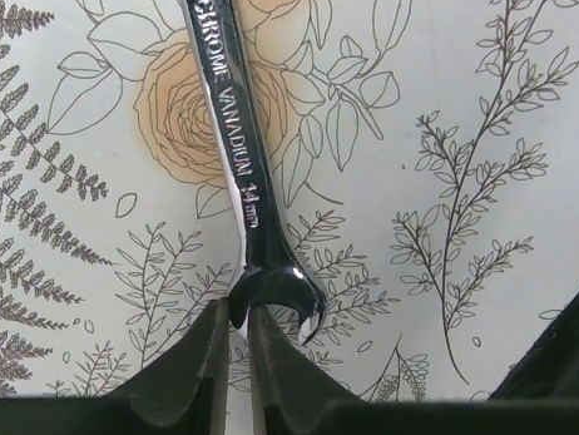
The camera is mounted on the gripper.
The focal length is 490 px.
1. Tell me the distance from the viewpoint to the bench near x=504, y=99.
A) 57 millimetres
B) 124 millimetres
B
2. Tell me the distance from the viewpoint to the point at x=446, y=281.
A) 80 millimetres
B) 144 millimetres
B
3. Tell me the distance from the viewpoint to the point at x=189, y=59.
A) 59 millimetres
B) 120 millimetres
B
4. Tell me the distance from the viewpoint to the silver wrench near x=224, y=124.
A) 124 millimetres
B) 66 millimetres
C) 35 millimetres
A
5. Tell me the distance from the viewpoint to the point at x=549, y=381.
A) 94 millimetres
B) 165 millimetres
B
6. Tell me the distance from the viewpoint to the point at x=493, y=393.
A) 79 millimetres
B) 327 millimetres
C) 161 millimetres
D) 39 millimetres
C
